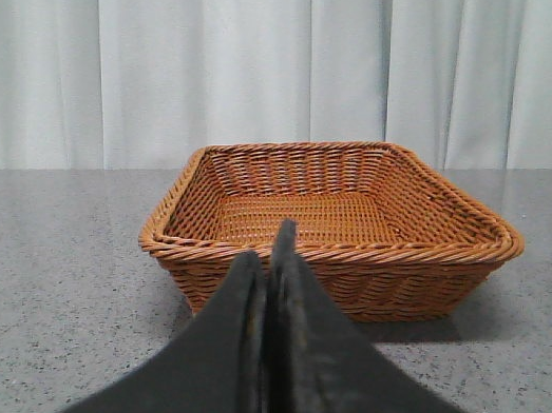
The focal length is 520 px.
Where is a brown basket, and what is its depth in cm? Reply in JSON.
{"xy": [358, 259], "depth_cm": 30.1}
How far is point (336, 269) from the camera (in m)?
0.308
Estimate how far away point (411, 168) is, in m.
0.524
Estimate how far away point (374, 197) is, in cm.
58.9
